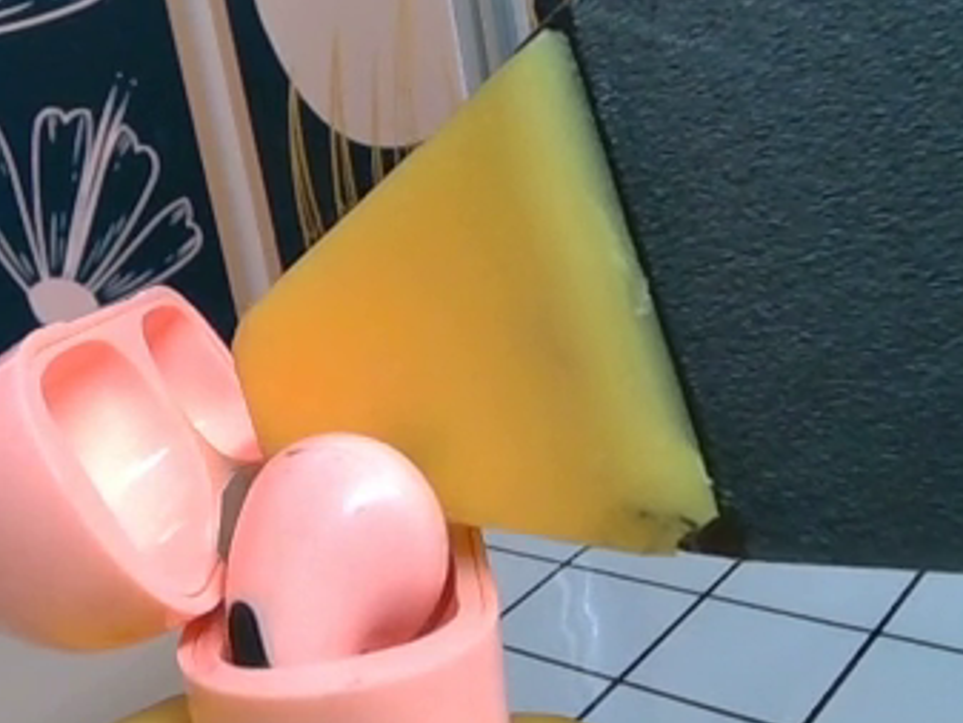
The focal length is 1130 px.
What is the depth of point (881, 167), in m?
0.068
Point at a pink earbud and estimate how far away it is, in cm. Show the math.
Position in the image: (338, 558)
Opposite edges: (230, 550), (450, 550)
Size in pixels = 450 - 230 = 220 px
Actual size: about 1.5 cm
Depth = focal length * actual size / size in pixels = 1130 * 1.5 / 220 = 7.7 cm
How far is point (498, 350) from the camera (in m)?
0.077
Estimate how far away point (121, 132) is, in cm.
64.0
